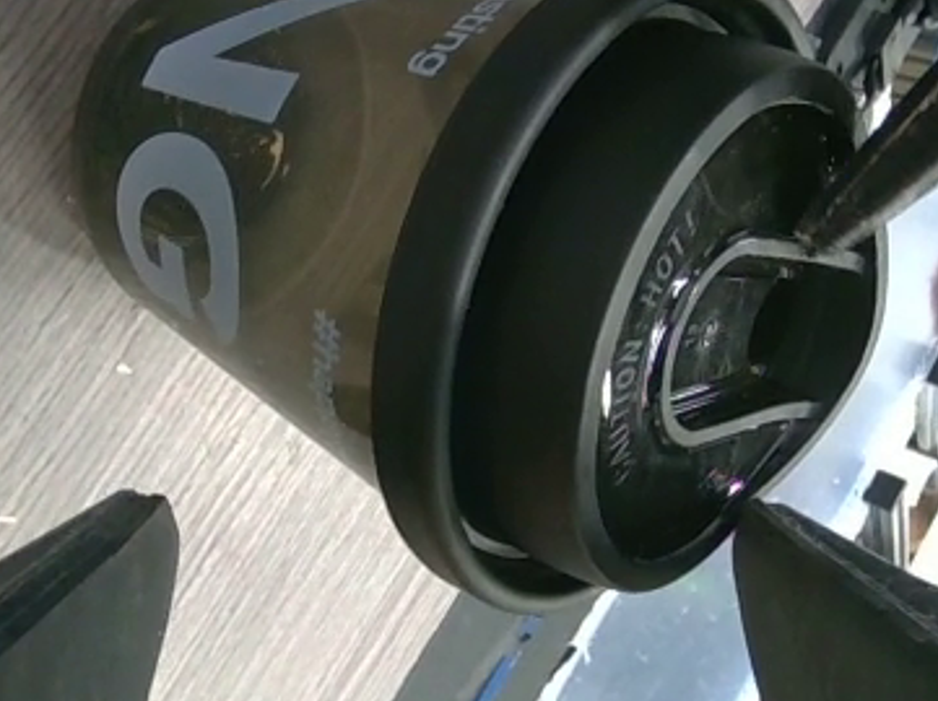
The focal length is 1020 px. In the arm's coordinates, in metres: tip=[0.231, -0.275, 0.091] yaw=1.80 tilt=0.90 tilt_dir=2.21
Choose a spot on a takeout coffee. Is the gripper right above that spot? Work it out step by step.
Takeout coffee: at (289, 201)
Spot straight below the gripper: (450, 512)
Gap right in the picture: about -0.013 m
Gap up in the picture: about 0.048 m
Picture right, in the arm's axes = (cos(yaw), sin(yaw)) = (cos(1.80), sin(1.80)) = (-0.227, 0.974)
Picture up, in the arm's axes = (-sin(yaw), cos(yaw)) = (-0.974, -0.227)
Move = gap right * picture right + gap up * picture up = -0.013 * (-0.227, 0.974) + 0.048 * (-0.974, -0.227) = (-0.044, -0.024) m
New position = tip + move = (0.231, -0.275) + (-0.044, -0.024) = (0.187, -0.299) m
Distance to move = sqrt((-0.044)^2 + (-0.024)^2) = 0.050 m
Lined up (within 0.02 m)? 0.050 >= 0.02, so no
